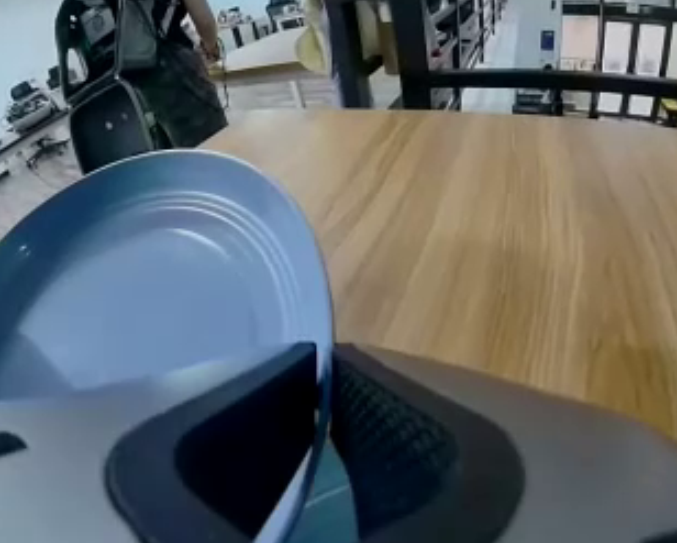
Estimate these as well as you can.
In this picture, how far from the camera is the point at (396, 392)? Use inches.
3.4in

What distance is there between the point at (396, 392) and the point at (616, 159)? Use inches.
16.3in

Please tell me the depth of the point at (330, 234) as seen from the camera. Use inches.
13.0in

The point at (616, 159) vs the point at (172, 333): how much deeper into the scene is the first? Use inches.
6.2in

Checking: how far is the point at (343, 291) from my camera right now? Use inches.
11.0in

